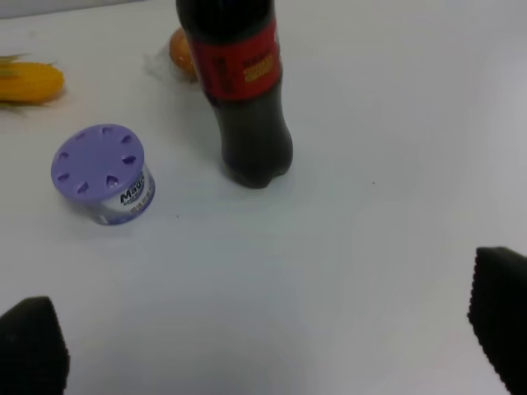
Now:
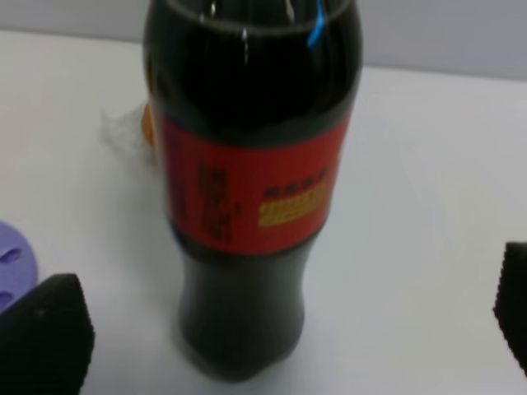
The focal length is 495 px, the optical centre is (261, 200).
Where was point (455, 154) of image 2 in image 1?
[434, 24]
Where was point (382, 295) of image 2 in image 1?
[374, 127]
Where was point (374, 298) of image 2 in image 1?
[369, 130]
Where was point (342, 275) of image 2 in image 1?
[349, 119]
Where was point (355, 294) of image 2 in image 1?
[357, 129]
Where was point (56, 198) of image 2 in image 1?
[164, 99]
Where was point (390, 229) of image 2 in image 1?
[382, 86]
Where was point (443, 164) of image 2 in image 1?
[424, 34]
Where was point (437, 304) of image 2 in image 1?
[410, 128]
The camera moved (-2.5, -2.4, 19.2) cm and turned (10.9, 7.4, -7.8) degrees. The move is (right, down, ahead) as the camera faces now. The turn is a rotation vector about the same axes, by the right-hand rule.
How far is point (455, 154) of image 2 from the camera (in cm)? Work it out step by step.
In image 1: (434, 24)
Lens distortion: small
Corrected for the turn = (434, 24) rotated by (-10.9, -7.4, 7.8) degrees = (374, 147)
Disparity in x = 374 - 455 = -81 px
Pixels from centre = 374 - 261 = 113 px
Depth = (focal length * move right - pixels from centre * move ahead) / disparity = (495 * (-2.5) - 113 * 19.2) / (-81) = (-1237.5 - 2169.6) / (-81) = -3407.1 / (-81) = 42.1 cm
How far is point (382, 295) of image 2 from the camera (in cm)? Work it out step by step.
In image 1: (374, 127)
Lens distortion: small
Corrected for the turn = (374, 127) rotated by (-10.9, -7.4, 7.8) degrees = (310, 233)
Disparity in x = 310 - 382 = -72 px
Pixels from centre = 310 - 261 = 49 px
Depth = (focal length * move right - pixels from centre * move ahead) / disparity = (495 * (-2.5) - 49 * 19.2) / (-72) = (-1237.5 - 940.8) / (-72) = -2178.3 / (-72) = 30.3 cm
